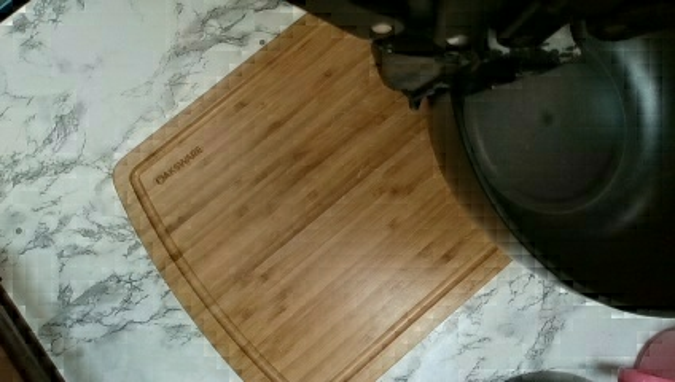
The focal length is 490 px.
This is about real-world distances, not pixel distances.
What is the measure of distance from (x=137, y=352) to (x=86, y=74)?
0.276m

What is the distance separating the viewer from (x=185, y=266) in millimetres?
437

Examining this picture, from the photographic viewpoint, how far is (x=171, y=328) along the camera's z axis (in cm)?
43.8

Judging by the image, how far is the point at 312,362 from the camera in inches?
16.23

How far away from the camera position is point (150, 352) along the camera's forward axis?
436mm

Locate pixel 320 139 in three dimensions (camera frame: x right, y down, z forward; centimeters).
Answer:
(-2.2, -4.3, 44.8)

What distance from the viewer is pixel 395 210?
43.0cm

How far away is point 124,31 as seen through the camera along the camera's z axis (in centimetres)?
49.8

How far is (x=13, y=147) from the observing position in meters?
0.484

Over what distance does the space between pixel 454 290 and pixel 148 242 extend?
0.275 metres

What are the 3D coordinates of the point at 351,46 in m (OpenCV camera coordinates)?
(0.006, -0.131, 0.464)

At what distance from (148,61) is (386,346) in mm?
354

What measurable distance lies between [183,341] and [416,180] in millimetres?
249

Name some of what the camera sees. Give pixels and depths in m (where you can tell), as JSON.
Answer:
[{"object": "bowl", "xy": [556, 159]}, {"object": "bamboo cutting board", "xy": [303, 215], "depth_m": 0.435}]

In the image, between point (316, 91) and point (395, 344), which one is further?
point (316, 91)

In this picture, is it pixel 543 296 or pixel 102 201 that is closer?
pixel 543 296

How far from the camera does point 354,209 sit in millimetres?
433

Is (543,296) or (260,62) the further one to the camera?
(260,62)
